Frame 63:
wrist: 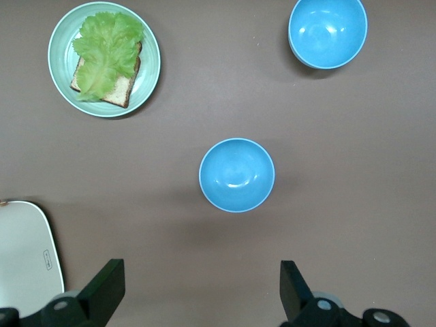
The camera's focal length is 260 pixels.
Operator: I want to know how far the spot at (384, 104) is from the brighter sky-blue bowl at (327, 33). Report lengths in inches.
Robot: Best guess: 6.9 inches.
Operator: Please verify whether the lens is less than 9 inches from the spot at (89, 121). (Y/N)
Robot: N
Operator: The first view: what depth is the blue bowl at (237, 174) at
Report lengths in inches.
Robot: 20.1 inches.
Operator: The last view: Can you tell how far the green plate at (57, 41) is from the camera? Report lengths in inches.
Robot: Roughly 18.5 inches from the viewpoint.
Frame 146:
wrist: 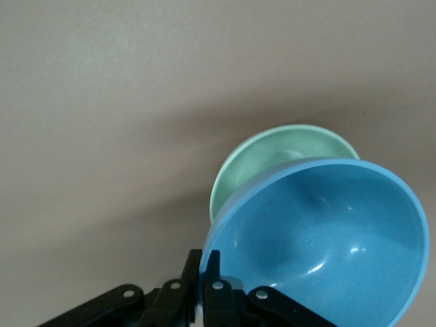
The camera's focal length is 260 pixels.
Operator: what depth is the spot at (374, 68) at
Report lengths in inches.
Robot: About 9.7 inches from the camera.
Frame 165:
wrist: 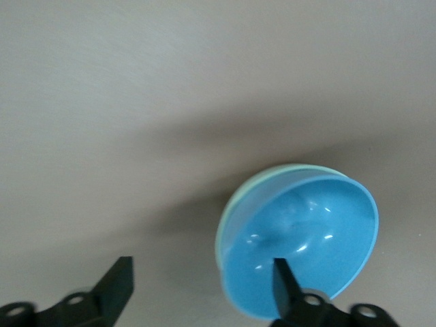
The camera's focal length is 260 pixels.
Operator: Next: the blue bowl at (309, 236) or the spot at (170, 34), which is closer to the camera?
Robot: I'd say the spot at (170, 34).
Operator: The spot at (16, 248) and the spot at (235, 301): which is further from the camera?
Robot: That's the spot at (16, 248).
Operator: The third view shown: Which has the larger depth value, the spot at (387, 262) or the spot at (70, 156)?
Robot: The spot at (387, 262) lies farther out.
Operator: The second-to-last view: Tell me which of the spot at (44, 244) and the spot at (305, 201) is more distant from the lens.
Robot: The spot at (44, 244) is more distant.
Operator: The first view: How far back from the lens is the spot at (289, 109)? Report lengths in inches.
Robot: About 20.0 inches from the camera.
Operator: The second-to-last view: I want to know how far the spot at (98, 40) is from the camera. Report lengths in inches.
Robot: I'd say 8.5 inches.
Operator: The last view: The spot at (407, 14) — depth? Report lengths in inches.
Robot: Estimated at 9.1 inches.
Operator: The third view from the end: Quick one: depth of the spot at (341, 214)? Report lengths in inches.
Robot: It's 21.1 inches away.
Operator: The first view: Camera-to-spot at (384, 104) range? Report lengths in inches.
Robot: About 20.0 inches from the camera.
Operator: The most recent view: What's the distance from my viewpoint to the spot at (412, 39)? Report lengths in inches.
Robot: 9.4 inches or so.
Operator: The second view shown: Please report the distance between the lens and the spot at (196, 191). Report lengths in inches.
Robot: The camera is 10.5 inches from the spot at (196, 191).
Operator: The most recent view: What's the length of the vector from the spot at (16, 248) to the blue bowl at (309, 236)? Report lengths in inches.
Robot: Close to 11.1 inches.
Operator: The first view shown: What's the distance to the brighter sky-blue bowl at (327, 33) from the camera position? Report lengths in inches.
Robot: Estimated at 19.1 inches.
